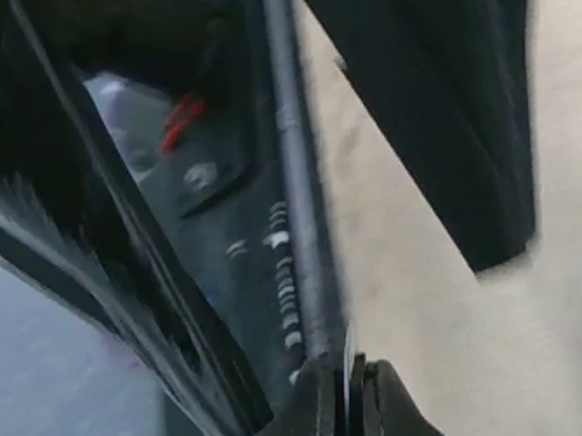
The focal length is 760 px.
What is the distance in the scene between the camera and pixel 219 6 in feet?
1.477

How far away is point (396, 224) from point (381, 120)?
175 mm

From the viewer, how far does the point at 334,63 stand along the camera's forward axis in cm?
37.5

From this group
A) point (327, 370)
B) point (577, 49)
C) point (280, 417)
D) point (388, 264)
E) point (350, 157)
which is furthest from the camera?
point (350, 157)

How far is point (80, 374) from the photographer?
0.518 metres

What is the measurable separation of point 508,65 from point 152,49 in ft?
1.114

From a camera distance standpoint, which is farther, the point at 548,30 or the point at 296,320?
the point at 296,320

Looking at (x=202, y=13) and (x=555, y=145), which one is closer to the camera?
(x=555, y=145)

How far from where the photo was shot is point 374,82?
5.71 inches

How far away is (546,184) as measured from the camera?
26.6 cm

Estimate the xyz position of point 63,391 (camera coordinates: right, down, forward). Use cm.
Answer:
(-15.5, 11.9, 53.5)

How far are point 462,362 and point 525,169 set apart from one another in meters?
0.167

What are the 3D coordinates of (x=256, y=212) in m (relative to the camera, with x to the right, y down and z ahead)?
(-0.017, -0.003, 0.397)

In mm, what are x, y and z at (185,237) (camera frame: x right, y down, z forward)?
(-60, 11, 446)

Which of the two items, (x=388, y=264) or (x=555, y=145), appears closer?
(x=555, y=145)

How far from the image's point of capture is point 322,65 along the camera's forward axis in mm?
383

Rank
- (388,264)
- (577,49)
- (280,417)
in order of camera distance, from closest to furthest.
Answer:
(280,417), (577,49), (388,264)

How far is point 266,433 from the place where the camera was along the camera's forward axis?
9.8 centimetres

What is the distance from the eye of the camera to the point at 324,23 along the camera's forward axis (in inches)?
5.93

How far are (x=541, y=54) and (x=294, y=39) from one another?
0.163 m

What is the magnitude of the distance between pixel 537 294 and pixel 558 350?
0.83 inches

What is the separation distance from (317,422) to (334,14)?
81 millimetres

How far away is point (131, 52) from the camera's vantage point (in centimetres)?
42.8
